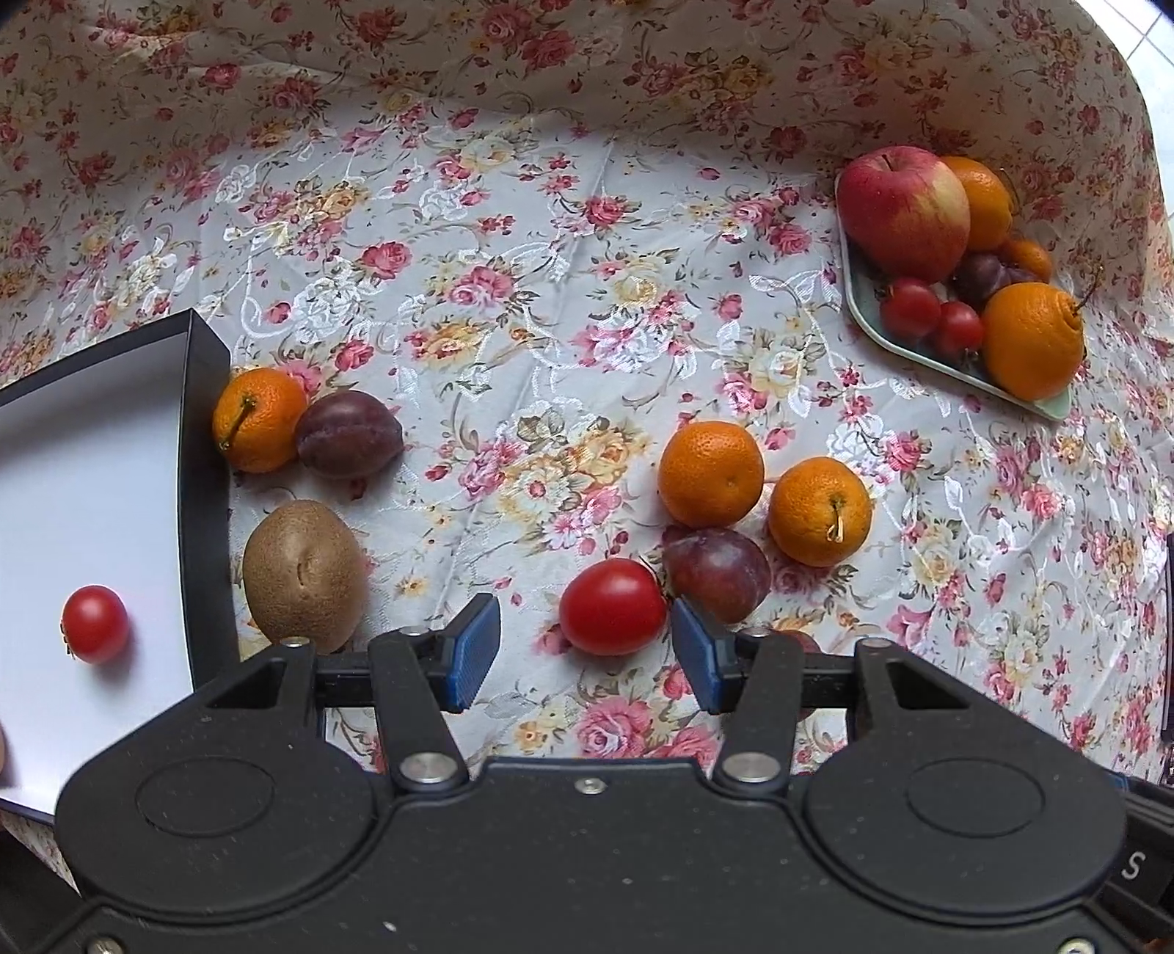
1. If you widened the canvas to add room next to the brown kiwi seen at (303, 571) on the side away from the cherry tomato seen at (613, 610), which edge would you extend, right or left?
Left
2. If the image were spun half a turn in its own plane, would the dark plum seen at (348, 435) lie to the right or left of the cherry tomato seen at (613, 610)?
Right
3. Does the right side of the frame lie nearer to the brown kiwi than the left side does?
No
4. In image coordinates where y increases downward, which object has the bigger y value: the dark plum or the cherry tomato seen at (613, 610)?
The cherry tomato
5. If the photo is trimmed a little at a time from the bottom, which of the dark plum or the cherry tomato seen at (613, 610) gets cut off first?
The cherry tomato
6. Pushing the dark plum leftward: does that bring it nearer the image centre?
No
